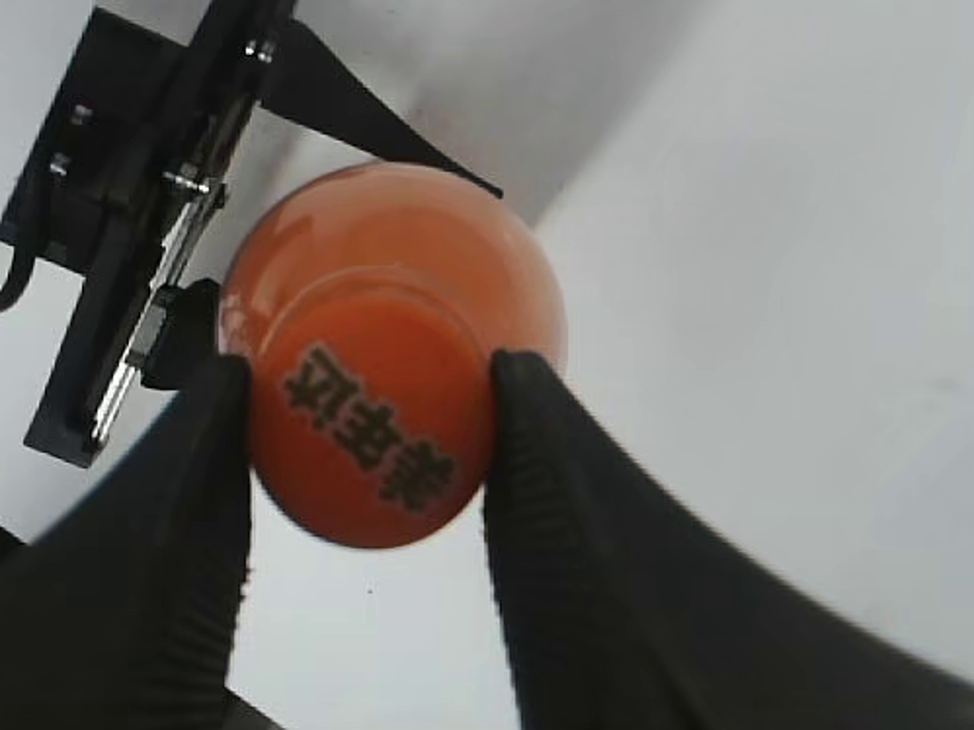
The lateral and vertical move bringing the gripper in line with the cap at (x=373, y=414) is 0.0 inches left and 0.4 inches up.
